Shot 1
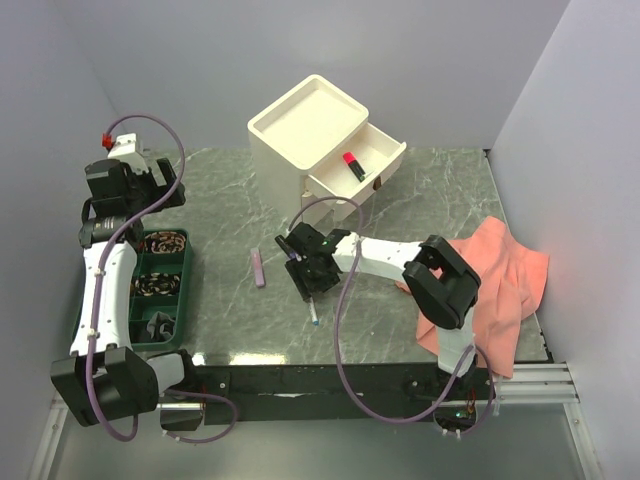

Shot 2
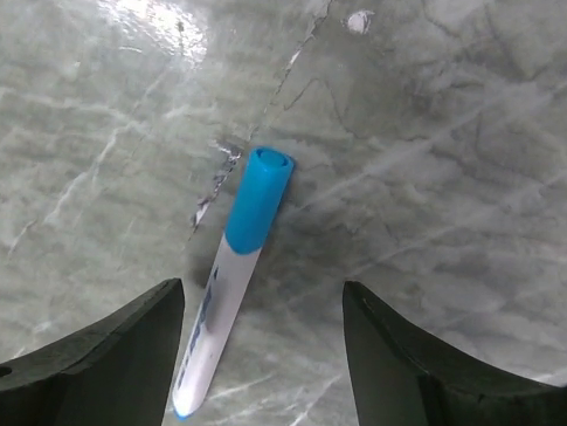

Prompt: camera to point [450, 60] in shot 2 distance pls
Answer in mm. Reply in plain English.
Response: Around 113 mm.

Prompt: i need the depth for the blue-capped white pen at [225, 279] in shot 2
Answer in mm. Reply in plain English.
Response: Somewhere near 147 mm.

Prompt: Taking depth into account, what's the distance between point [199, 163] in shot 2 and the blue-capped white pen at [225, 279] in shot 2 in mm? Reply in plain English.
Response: Around 38 mm.

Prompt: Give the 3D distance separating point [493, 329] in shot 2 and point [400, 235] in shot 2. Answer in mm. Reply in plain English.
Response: Around 51 mm.

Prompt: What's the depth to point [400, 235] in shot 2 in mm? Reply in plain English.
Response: Roughly 140 mm from the viewpoint.

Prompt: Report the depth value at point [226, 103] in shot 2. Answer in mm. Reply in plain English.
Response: Close to 126 mm.

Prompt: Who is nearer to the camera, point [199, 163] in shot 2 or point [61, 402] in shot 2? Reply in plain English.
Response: Point [61, 402] in shot 2, by the look of it.

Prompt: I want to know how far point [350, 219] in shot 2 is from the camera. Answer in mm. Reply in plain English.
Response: It's 139 mm away.

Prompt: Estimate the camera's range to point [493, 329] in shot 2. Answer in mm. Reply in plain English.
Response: Roughly 155 mm from the viewpoint.

